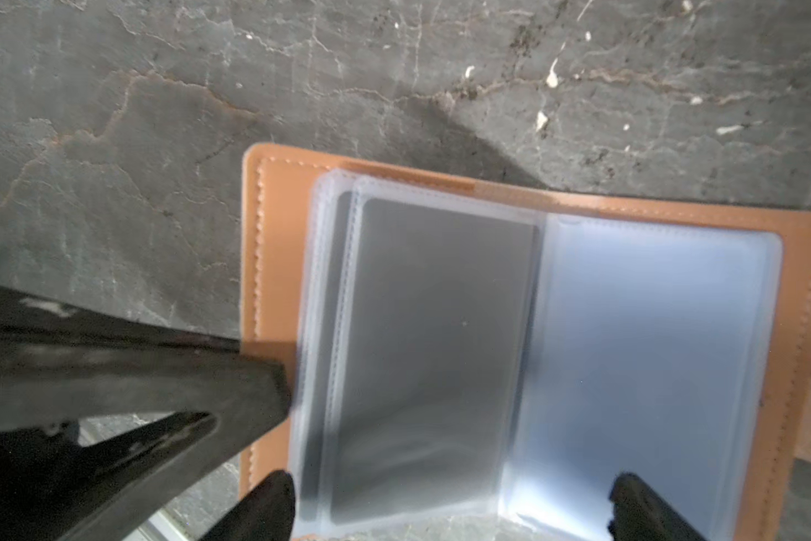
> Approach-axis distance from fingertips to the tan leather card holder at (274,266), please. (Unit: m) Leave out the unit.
0.02
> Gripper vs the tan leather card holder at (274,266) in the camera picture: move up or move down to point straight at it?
up
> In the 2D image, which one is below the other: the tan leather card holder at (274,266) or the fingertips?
the fingertips
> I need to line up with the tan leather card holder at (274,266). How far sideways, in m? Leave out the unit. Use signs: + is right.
-0.04
